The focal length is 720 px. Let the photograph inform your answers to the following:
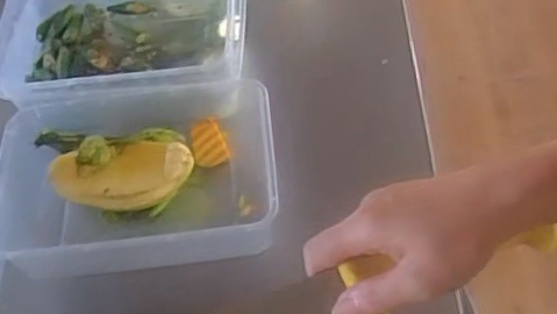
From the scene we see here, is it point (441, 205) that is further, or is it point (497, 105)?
point (497, 105)

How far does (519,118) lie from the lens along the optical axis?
1.866 meters

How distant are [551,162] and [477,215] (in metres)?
0.053

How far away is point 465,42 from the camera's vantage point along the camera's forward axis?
2.054 m

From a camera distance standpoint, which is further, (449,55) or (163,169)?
(449,55)

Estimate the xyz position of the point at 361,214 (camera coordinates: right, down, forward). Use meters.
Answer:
(0.048, 0.033, 0.422)

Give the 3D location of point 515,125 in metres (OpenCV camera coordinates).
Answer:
(0.604, -0.083, 1.859)

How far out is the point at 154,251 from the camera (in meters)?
0.545

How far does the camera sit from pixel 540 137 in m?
1.845

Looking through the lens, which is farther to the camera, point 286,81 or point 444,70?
point 444,70

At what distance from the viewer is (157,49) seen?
68.6cm

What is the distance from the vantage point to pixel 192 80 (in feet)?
2.004

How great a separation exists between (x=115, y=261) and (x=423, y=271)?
0.258 meters

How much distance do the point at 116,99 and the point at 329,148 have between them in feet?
1.258

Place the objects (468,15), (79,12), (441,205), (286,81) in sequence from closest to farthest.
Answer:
(441,205) → (79,12) → (286,81) → (468,15)

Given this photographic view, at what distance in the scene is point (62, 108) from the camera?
2.084ft

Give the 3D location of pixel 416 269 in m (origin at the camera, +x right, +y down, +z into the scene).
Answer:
(0.076, 0.061, 0.402)

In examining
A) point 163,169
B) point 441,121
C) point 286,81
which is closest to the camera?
point 163,169

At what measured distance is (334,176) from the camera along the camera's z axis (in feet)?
3.173

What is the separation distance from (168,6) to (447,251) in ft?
1.410

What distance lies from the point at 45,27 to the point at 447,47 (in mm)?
1509

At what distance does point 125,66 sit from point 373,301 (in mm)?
364

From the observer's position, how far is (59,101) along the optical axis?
2.063 ft
